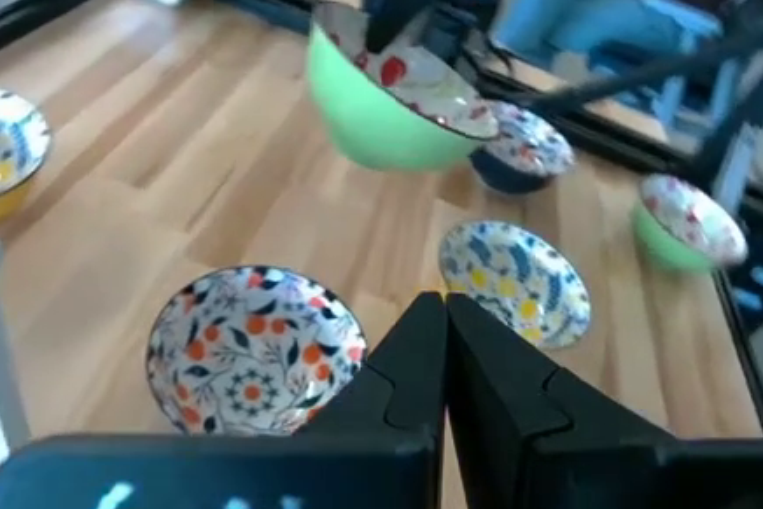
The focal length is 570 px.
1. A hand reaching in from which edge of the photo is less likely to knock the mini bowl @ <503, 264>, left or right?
left
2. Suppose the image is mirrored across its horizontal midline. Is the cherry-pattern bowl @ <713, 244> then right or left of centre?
right
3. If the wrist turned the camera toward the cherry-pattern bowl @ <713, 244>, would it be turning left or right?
right
